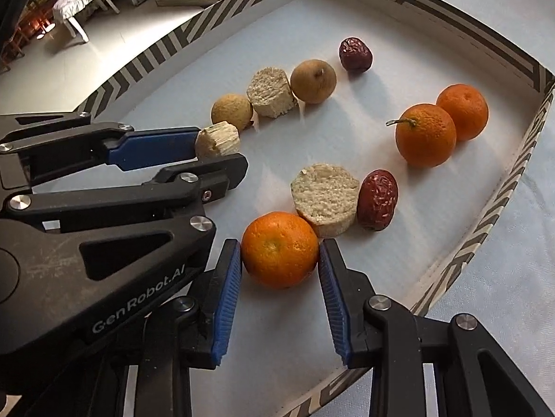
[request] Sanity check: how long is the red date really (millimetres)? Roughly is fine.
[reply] 28 millimetres
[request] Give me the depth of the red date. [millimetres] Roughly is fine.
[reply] 121 millimetres
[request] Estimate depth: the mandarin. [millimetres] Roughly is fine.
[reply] 110 millimetres
